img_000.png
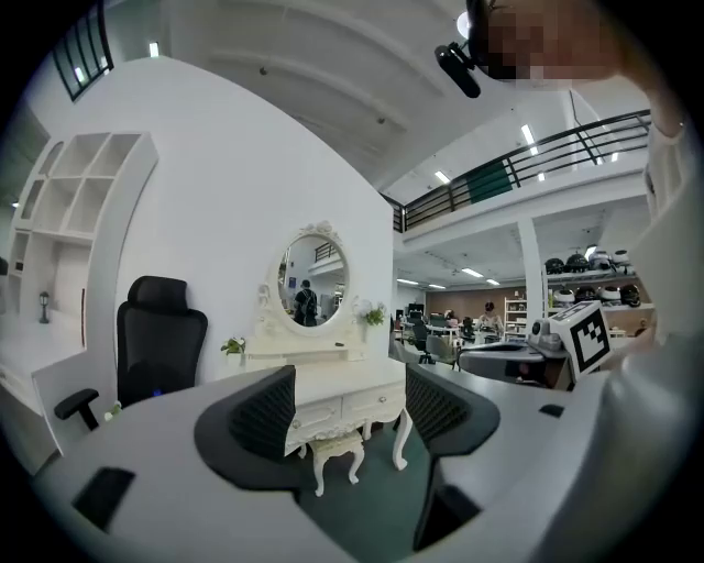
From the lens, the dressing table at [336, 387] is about 0.6 meters away.
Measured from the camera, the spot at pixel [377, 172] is 4.4 meters away.
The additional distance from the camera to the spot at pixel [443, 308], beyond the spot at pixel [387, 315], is 4.9 meters.
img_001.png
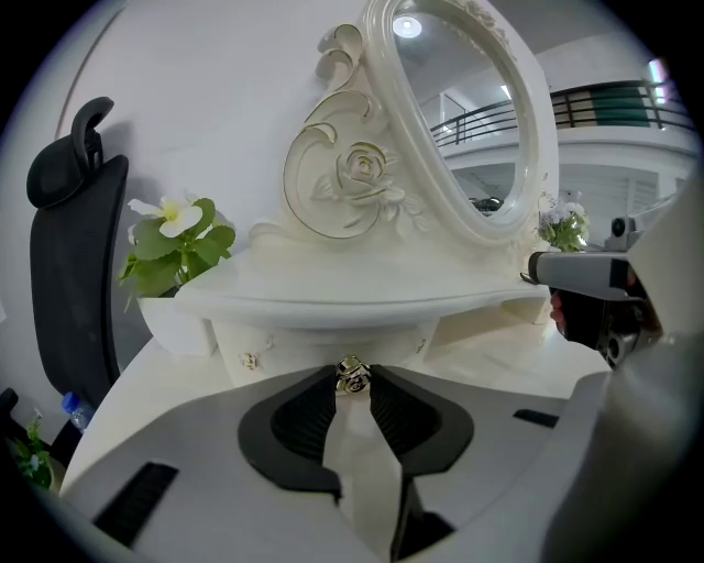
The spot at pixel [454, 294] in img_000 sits 6.2 meters from the camera.
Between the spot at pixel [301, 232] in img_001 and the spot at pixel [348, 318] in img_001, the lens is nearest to the spot at pixel [348, 318] in img_001.
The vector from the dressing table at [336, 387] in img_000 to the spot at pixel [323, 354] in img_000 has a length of 0.3 meters.
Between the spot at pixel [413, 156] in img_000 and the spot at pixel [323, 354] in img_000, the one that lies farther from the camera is the spot at pixel [413, 156] in img_000.
